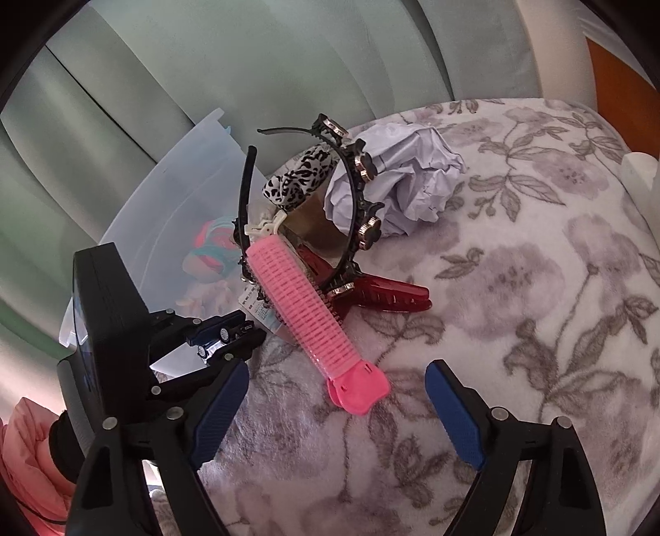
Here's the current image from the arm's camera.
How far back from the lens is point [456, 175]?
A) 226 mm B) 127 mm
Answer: B
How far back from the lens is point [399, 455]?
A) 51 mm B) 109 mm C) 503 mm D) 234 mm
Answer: B
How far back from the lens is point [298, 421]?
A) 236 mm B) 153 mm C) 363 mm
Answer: B
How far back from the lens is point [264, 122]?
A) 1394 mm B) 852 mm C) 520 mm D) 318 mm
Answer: D
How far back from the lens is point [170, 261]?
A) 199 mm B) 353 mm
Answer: A
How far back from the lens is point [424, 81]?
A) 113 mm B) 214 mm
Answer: B
